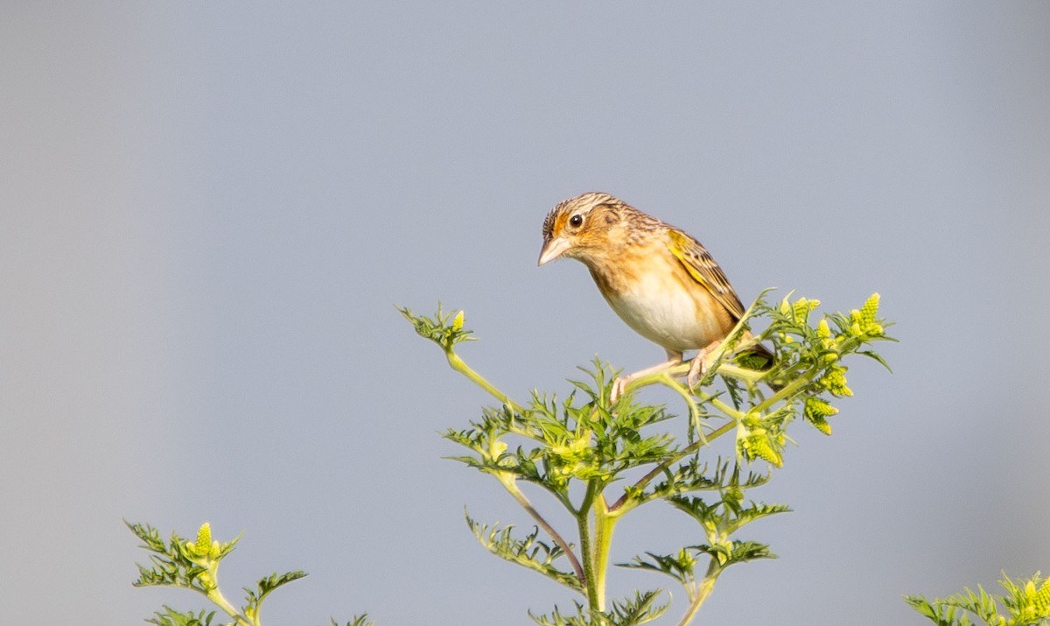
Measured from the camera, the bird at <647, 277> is 56.0 cm away.
